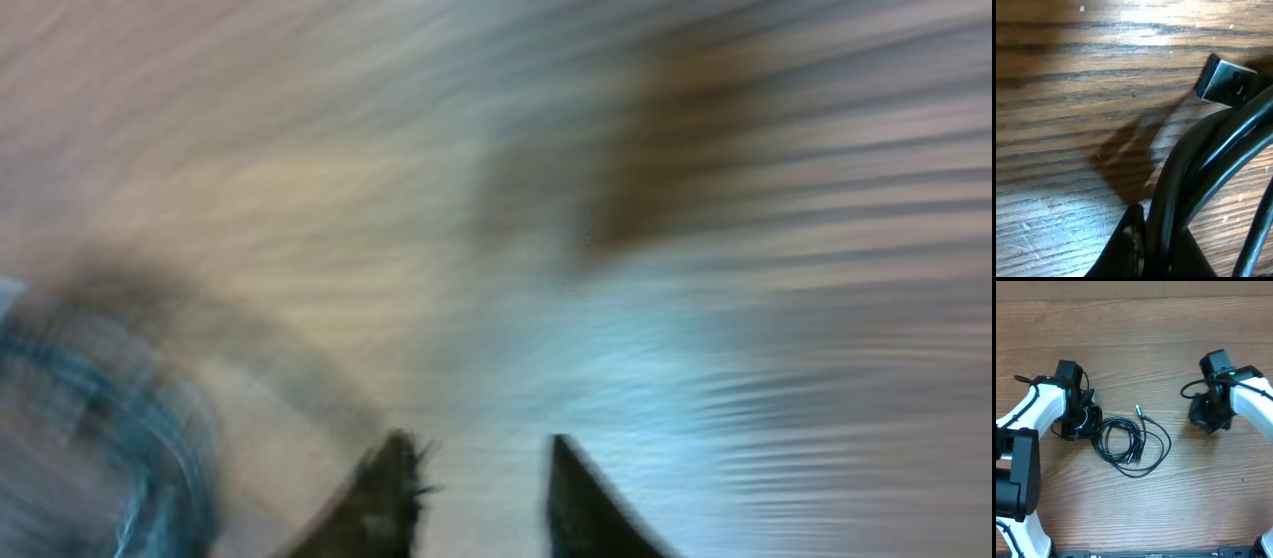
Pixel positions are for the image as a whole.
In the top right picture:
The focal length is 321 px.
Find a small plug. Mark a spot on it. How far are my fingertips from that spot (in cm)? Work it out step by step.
Where the fingertips would meet: at (1156, 222), depth ≈ 9.5 cm
Small plug: at (1226, 82), depth ≈ 8.9 cm
Ahead = object depth - fingertip depth = 8.9 - 9.5 = -0.6 cm
Right of the fingertips ≈ 1.9 cm
Down from the fingertips ≈ -4.1 cm
Total distance = sqrt(ahead^2 + right^2 + down^2) = sqrt((-0.6)^2 + 1.9^2 + (-4.1)^2) = 4.6 cm
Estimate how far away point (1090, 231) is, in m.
0.10
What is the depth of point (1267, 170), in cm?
11.5
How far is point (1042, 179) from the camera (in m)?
0.09
